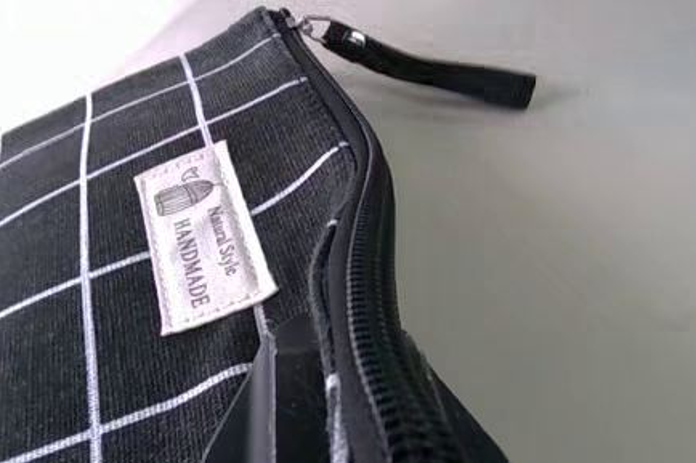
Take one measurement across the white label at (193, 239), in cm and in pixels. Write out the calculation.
Real span ≈ 2.4 cm
Endpoints: (151, 254), (251, 219)
Span in pixels = √((251 - 151)² + (254 - 219)²) = 106 px
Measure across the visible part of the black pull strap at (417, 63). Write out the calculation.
Real span ≈ 6.8 cm
Endpoints: (321, 37), (531, 95)
Span in pixels = √((531 - 321)² + (95 - 37)²) = 218 px
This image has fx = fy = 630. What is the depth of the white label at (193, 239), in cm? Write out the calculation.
Distance = focal length × real span / span in pixels = 630 × 2.4 / 106 = 14.3 cm
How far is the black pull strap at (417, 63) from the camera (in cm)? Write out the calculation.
Distance = focal length × real span / span in pixels = 630 × 6.8 / 218 = 19.7 cm
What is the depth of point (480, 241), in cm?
14.5
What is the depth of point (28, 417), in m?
0.124
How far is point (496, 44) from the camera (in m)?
0.207
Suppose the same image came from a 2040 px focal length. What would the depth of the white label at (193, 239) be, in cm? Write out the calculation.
Distance = focal length × real span / span in pixels = 2040 × 2.4 / 106 = 46.2 cm
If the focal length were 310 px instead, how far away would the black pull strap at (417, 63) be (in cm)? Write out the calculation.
Distance = focal length × real span / span in pixels = 310 × 6.8 / 218 = 9.7 cm
